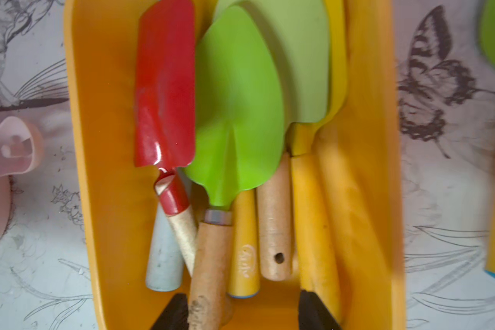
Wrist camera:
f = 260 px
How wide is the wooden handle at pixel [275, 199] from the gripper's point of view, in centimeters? Roughly 2.1 cm.
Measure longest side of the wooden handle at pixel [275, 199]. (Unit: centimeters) Roughly 6.4 cm at its longest.
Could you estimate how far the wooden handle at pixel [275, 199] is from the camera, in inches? It's roughly 6.6 in from the lens.
